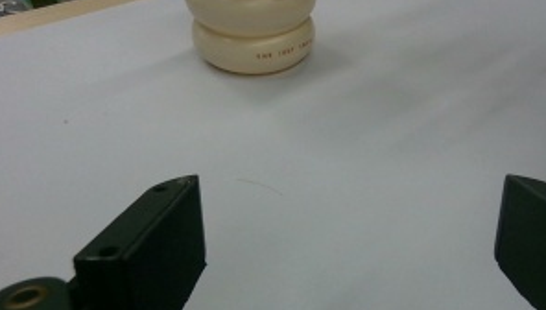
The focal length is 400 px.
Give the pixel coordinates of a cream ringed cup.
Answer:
(249, 17)

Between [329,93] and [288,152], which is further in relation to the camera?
[329,93]

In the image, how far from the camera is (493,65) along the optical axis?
0.344 meters

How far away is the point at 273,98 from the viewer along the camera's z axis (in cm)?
30.3

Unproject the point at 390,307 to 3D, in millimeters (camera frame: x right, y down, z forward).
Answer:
(55, 71, 180)

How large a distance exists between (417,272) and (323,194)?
0.225 feet

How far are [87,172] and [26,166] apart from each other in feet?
0.117

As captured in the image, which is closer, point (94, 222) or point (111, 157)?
point (94, 222)

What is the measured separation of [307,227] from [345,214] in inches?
0.95

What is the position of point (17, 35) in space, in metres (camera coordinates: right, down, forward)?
(-0.215, -0.100, 0.369)

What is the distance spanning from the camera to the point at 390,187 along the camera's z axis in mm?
236

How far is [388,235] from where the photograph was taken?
210 millimetres

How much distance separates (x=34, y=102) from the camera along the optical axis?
29.8cm

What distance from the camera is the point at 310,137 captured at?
0.889 feet

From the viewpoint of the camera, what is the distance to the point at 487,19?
41.5cm

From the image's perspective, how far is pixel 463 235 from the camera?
8.23 inches

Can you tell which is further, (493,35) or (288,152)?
(493,35)

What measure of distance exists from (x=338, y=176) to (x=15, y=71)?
260 mm
